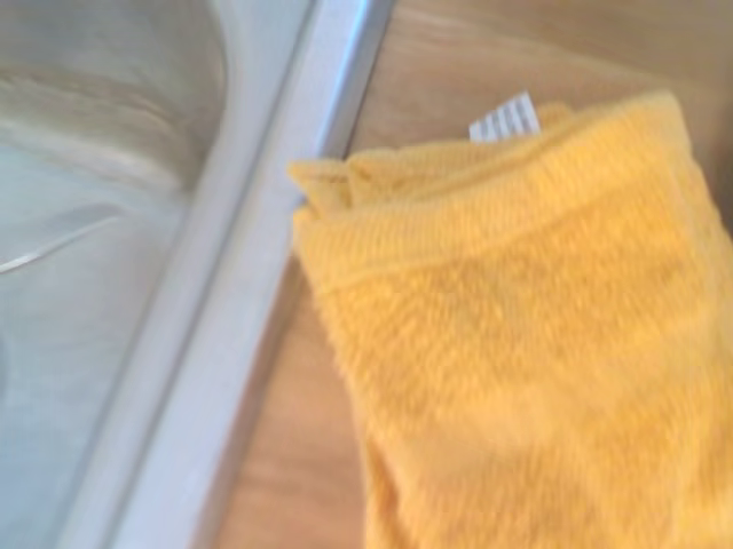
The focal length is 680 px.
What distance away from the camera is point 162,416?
205 mm

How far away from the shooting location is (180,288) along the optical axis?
0.218 metres

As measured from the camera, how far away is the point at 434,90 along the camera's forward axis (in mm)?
248

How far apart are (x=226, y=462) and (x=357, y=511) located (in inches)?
1.67

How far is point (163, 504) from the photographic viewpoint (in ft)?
0.650

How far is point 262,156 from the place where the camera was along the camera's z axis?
232 mm

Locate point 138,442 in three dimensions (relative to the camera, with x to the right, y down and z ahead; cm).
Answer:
(-7.0, 4.8, 20.2)

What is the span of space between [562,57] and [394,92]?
64mm

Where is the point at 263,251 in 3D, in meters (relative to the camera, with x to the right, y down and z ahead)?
(-0.036, -0.009, 0.222)

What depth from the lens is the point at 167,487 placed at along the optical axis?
0.200 meters

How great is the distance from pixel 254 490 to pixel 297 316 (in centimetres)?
5.5

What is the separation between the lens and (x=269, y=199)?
0.227 metres

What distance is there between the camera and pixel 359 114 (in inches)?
9.59

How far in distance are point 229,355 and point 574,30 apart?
172 millimetres
